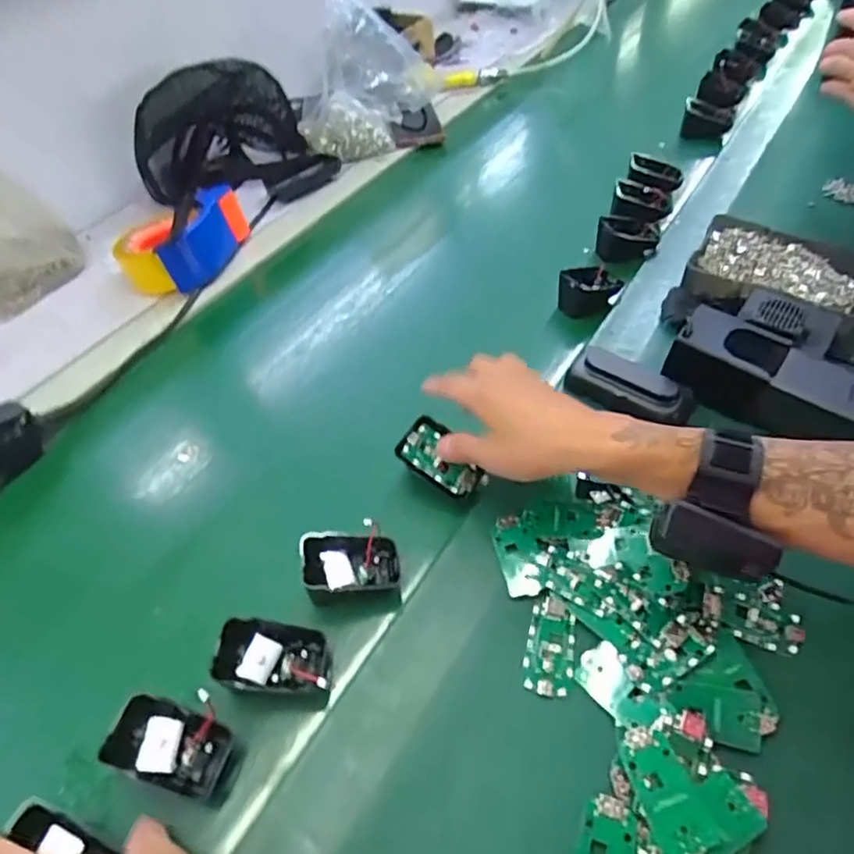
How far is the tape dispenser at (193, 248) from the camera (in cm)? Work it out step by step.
Edges: (129, 281), (244, 213)
Physical size: about 15.7 cm
Size in the image = sqrt((244 - 129)^2 + (281 - 213)^2) = 134 px
Focal length: about 620 px
Distance from the camera = focal length * physical size / size in the image = 620 * 15.7 / 134 = 72.6 cm
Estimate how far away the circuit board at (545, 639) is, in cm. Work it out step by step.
Edges: (560, 598), (541, 696)
Physical size: about 6.7 cm
Size in the image = sqrt((560 - 541)^2 + (696 - 598)^2) = 100 px
Distance from the camera = focal length * physical size / size in the image = 620 * 6.7 / 100 = 41.5 cm
